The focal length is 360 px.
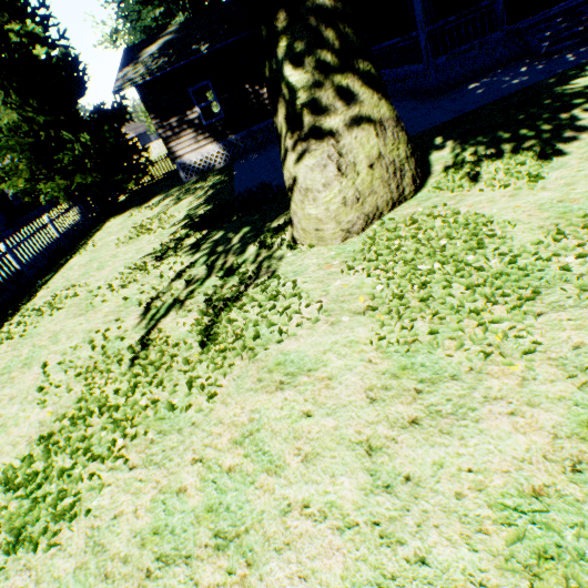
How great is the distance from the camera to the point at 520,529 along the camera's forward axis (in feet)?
7.04

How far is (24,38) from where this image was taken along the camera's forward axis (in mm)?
12779

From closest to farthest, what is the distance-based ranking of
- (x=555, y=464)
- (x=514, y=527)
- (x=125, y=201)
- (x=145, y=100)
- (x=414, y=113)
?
(x=514, y=527)
(x=555, y=464)
(x=414, y=113)
(x=145, y=100)
(x=125, y=201)

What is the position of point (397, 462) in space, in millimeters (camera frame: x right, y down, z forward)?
(730, 1190, 2666)

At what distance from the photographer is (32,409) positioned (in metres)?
4.93

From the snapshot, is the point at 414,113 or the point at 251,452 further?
the point at 414,113

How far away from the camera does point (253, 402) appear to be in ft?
11.8

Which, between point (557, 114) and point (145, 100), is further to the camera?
point (145, 100)

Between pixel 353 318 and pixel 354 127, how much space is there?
3165 mm

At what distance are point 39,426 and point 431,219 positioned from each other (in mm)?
6038

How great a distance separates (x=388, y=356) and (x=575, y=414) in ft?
4.50

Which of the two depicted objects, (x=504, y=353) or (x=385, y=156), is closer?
(x=504, y=353)

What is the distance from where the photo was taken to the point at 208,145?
16.0 metres

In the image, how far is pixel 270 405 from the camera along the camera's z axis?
3496mm

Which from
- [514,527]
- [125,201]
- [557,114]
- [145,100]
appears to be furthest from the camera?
[125,201]

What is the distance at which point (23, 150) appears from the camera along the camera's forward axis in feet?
43.2

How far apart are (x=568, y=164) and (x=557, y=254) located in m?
2.38

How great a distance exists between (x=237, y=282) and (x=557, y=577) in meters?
4.82

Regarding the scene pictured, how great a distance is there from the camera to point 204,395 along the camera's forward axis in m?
3.93

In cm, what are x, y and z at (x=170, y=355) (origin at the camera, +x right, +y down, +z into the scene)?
(-165, 81, 468)

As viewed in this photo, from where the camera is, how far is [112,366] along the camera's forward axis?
5119 mm

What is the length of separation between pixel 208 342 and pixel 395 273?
8.36 feet

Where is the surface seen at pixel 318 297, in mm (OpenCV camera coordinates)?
(313, 38, 4683)
